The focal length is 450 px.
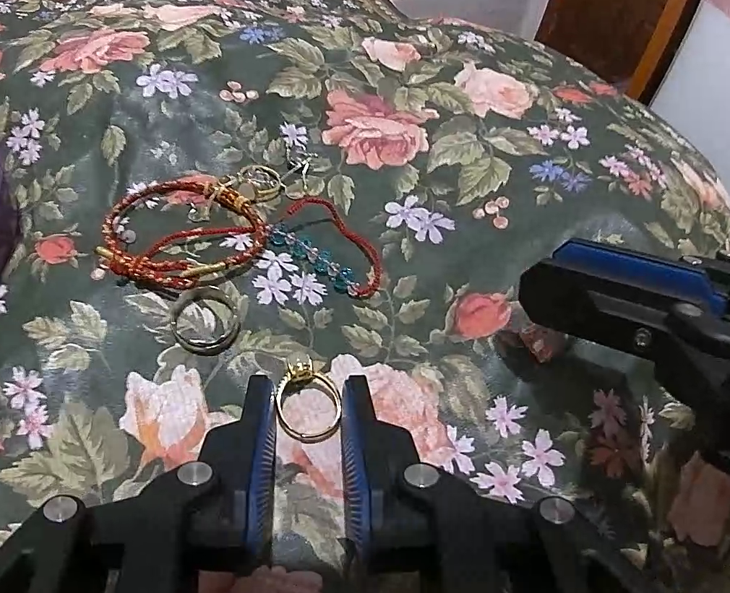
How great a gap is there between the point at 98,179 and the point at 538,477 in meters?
0.198

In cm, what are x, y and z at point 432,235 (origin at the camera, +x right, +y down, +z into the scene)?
(2.6, -2.3, 17.0)

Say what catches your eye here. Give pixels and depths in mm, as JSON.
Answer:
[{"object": "floral bedspread", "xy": [418, 118], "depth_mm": 206}, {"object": "small stone", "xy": [306, 408], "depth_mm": 127}]

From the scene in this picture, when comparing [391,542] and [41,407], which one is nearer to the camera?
[391,542]

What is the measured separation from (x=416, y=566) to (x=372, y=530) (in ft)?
0.036

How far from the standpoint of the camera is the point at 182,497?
69 mm

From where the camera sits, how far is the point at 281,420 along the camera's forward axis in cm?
12.2

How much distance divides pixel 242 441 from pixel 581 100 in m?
0.230

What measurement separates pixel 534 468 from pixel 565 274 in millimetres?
58

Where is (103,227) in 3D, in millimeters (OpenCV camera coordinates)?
(-101, -26, 150)

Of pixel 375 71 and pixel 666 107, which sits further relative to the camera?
pixel 666 107

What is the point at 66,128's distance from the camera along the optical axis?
15.9 cm

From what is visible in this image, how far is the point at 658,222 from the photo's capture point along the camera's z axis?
15.2 cm

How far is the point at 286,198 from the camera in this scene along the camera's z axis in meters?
0.178

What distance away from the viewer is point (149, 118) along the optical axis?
17.1cm

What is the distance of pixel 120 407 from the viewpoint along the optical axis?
0.111 metres

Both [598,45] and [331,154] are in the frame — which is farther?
[598,45]

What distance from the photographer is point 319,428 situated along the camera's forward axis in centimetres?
12.4
